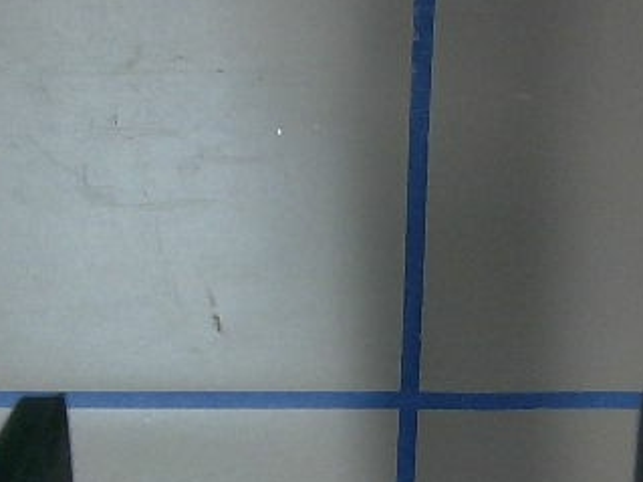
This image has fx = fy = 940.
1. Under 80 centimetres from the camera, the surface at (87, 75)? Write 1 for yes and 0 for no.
1
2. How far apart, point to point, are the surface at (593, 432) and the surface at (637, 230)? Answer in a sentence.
It comes to 11.8 centimetres.
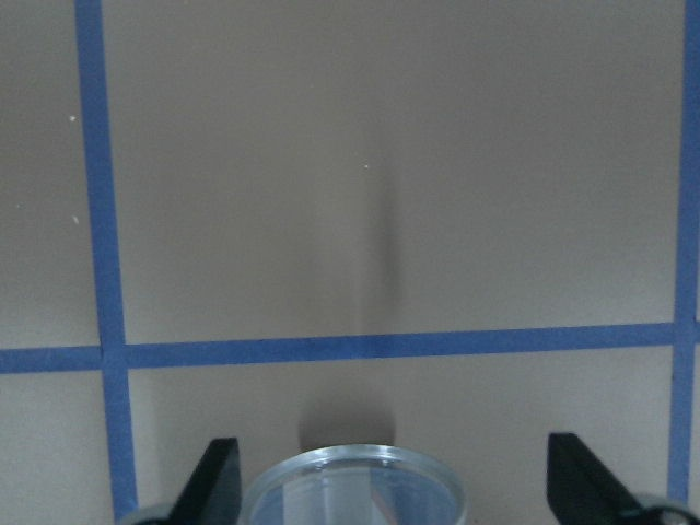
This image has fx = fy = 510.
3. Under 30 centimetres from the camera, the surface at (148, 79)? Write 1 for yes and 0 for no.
1
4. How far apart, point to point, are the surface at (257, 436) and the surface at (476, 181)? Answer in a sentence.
It comes to 13.7 centimetres.
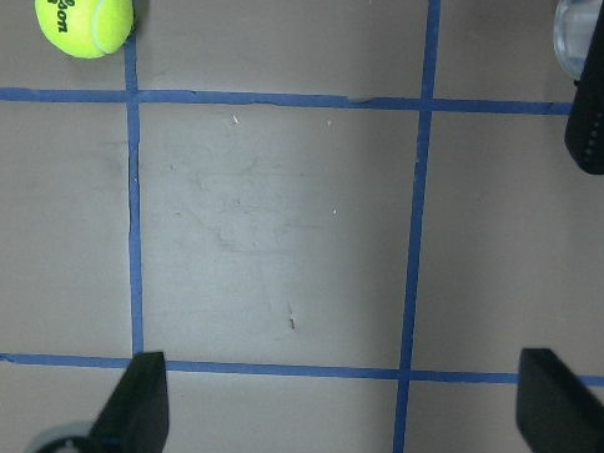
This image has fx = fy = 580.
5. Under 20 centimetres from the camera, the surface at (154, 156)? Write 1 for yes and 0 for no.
0
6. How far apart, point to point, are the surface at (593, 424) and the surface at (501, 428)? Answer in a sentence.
It comes to 48.1 centimetres.
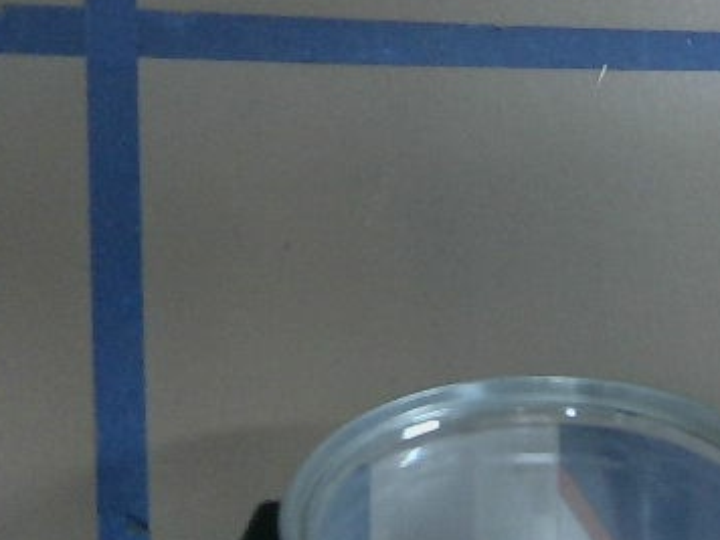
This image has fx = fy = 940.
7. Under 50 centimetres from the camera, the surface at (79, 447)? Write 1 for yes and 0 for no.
1
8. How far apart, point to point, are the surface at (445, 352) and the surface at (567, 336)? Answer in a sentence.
It comes to 3.0 centimetres.
